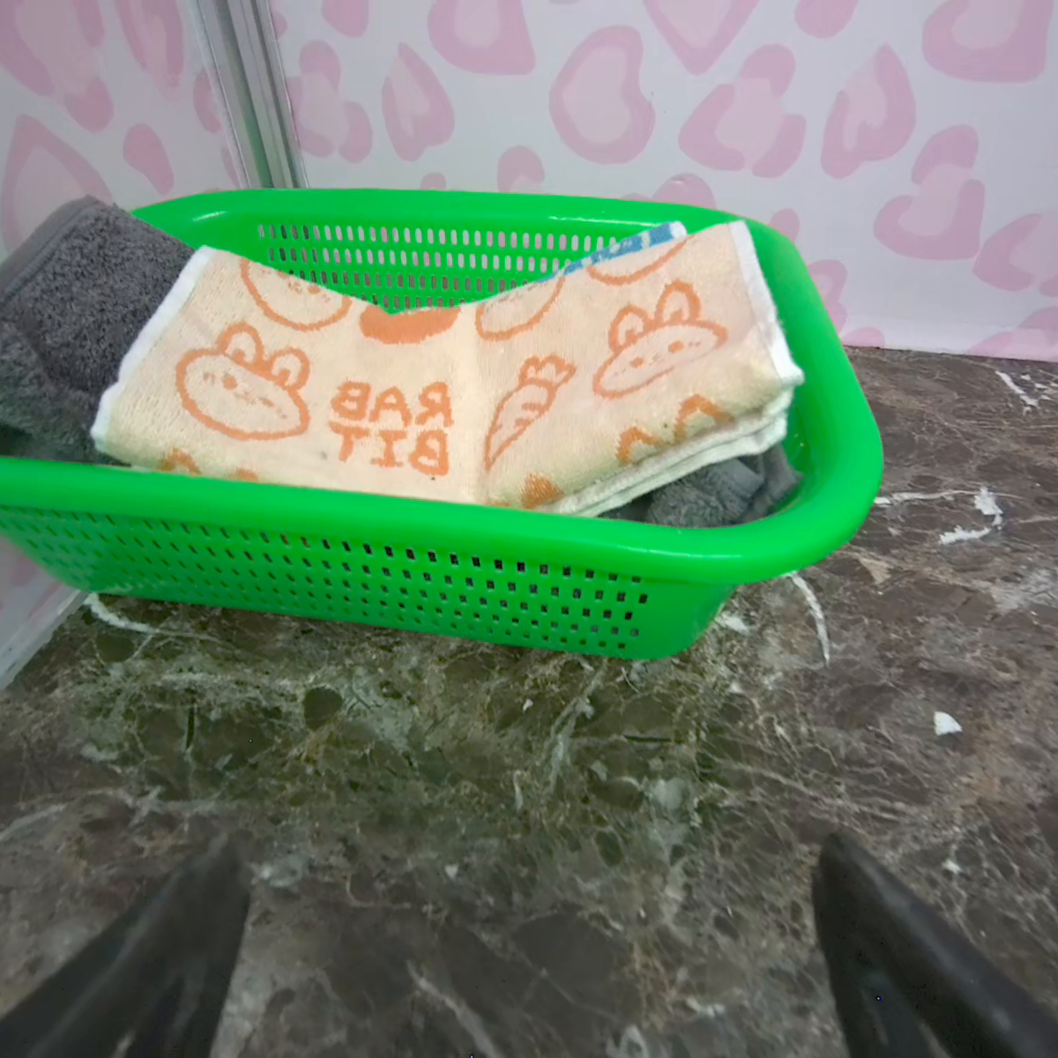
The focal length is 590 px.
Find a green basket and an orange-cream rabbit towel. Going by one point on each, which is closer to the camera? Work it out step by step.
Green basket: at (613, 600), depth ~ 19.8 cm
Orange-cream rabbit towel: at (560, 394), depth ~ 23.5 cm
Comparison: 19.8 < 23.5
Closer to the camera: green basket
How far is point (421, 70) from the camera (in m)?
0.404
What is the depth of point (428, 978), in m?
0.172
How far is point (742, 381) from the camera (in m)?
0.177
